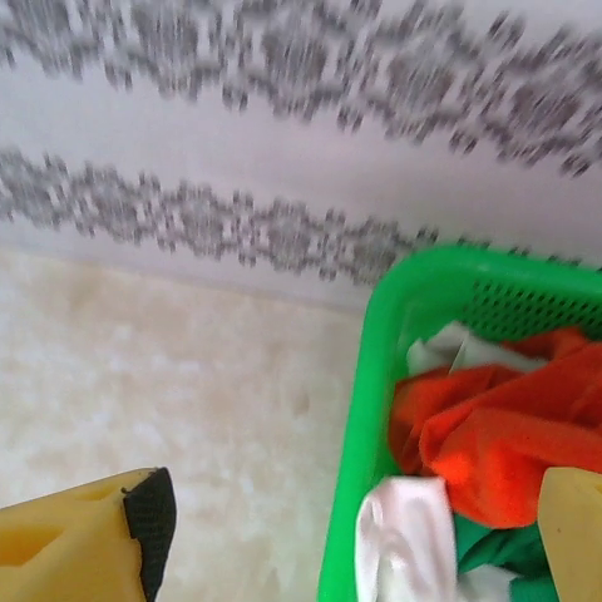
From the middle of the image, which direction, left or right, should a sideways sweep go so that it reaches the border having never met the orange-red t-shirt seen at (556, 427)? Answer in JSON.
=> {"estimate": "left"}
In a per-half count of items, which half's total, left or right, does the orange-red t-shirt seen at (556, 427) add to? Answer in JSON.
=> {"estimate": "right"}
